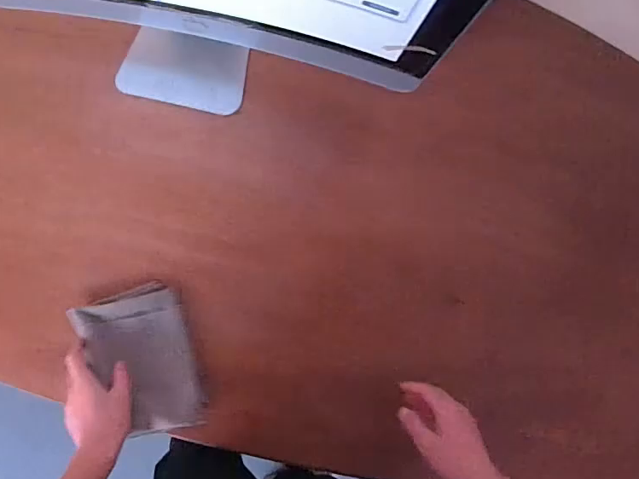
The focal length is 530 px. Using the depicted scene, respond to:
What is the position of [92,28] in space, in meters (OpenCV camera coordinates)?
(-0.310, -0.314, 0.661)

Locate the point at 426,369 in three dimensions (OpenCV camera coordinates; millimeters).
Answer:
(145, 166, 664)

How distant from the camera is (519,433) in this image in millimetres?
678

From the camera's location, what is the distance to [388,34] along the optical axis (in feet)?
1.719

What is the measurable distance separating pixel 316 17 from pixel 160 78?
0.257m

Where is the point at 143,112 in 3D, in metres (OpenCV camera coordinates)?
(-0.231, -0.175, 0.666)

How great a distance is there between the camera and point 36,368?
593 millimetres

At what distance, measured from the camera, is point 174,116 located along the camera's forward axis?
2.212 ft

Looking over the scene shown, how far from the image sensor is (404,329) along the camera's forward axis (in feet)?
2.203

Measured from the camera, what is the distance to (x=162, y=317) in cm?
59.0

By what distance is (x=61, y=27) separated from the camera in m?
0.651

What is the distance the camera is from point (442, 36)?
1.663ft

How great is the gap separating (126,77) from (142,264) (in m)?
0.263

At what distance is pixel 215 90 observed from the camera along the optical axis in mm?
679

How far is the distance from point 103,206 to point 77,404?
0.865 ft

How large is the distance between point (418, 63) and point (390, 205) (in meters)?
0.197
